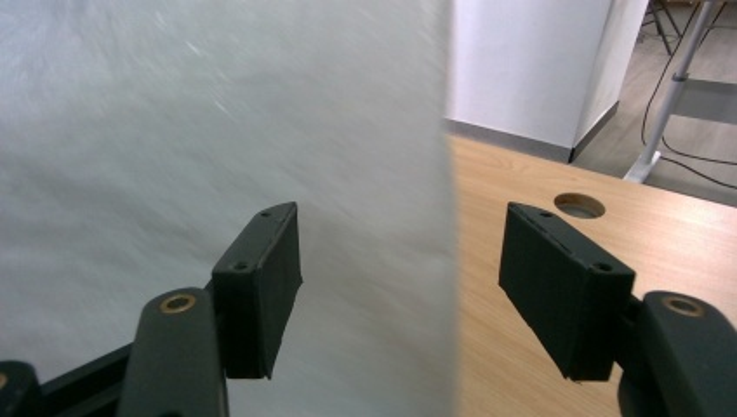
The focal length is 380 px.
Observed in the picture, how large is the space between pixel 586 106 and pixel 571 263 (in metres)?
1.862

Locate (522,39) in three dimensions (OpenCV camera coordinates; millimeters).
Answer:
(654, -715, 1589)

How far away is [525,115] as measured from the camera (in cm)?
173.7

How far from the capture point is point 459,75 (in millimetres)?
1821

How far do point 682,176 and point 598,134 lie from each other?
445 mm

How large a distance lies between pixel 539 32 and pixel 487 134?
50.8 cm

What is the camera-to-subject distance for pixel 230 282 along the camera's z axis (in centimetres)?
6.9

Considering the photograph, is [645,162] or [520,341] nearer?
[520,341]

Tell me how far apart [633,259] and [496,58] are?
157.5 cm

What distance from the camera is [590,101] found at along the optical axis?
165.1cm

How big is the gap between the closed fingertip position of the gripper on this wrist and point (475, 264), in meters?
0.240

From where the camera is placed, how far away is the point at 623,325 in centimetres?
6.8

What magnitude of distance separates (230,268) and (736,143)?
8.223ft

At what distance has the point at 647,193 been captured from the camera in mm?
413

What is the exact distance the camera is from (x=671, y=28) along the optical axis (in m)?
3.471

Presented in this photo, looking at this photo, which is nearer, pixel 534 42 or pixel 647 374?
pixel 647 374

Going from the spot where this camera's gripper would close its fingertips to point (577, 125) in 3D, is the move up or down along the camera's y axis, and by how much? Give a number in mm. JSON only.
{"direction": "up", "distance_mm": 364}

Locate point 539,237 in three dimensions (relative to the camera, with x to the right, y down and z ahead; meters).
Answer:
(0.039, 0.007, 0.085)

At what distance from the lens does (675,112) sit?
1497 millimetres

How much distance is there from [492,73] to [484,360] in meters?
1.715

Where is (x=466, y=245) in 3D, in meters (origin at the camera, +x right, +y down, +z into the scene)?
(0.093, 0.036, 0.355)

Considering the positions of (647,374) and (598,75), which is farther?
(598,75)

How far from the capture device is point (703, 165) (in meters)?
1.648

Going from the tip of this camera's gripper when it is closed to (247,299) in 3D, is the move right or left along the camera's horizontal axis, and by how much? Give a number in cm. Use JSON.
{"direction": "left", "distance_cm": 3.1}

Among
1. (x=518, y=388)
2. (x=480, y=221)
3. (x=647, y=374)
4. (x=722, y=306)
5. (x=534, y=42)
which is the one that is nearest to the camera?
(x=647, y=374)

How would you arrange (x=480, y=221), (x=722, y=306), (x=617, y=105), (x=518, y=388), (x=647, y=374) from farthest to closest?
(x=617, y=105) > (x=480, y=221) > (x=722, y=306) > (x=518, y=388) > (x=647, y=374)

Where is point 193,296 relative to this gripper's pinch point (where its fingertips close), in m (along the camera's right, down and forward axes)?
(-0.040, 0.009, -0.045)
